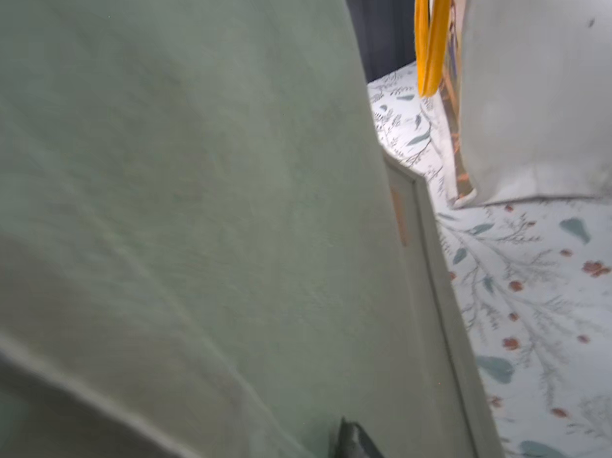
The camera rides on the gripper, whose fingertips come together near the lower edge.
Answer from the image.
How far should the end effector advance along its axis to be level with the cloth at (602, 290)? Roughly 169 millimetres
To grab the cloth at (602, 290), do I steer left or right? Right
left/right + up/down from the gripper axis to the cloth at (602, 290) Right 275 millimetres, then down 59 millimetres
